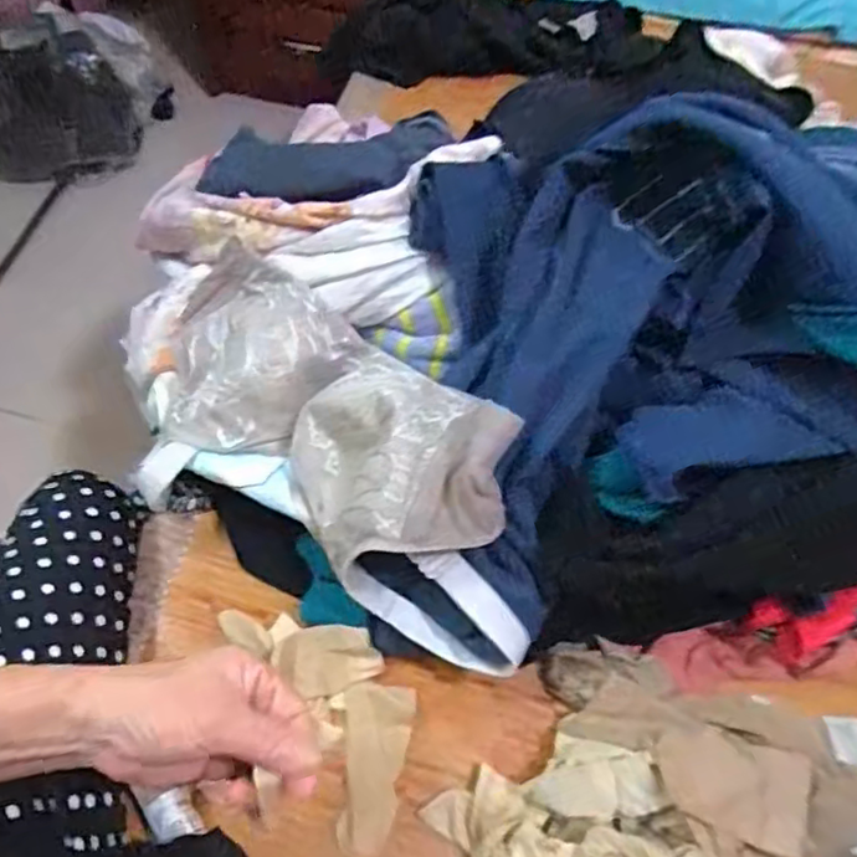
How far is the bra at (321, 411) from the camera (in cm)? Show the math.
Edge pixels: (172, 338), (497, 538)
Physical span ≈ 29.6 cm
Span in pixels = sqrt((497 - 172)^2 + (538 - 338)^2) = 382 px
Focal length ≈ 770 px
Depth = focal length * physical span / span in pixels = 770 * 29.6 / 382 = 59.7 cm
